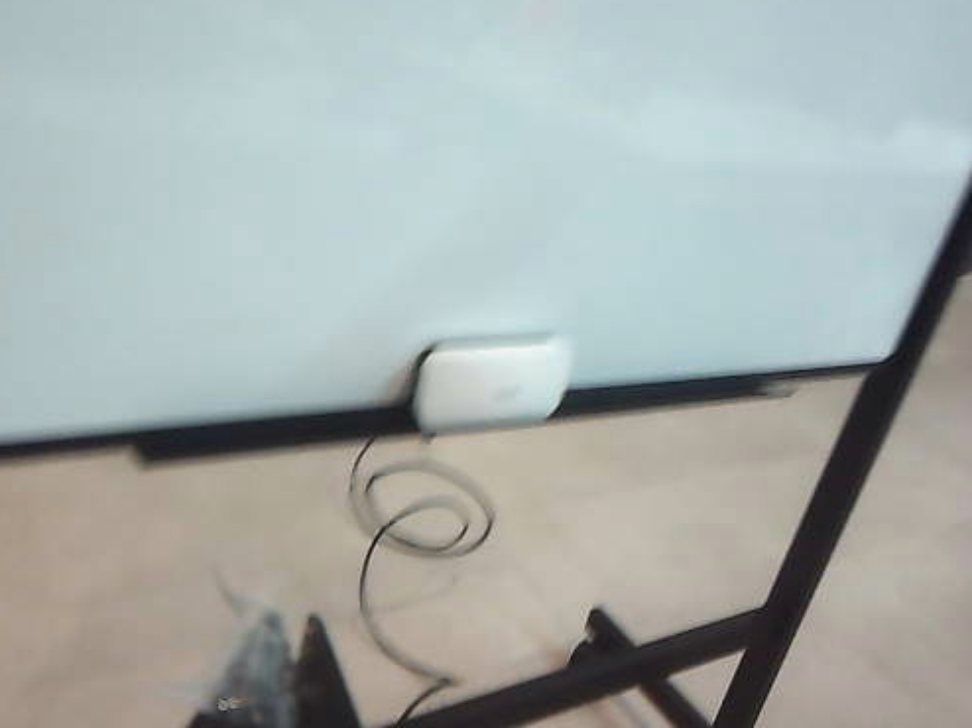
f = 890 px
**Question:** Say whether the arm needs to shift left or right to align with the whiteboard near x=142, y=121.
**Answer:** left

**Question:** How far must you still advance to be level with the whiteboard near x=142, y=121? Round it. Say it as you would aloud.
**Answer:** forty-one centimetres

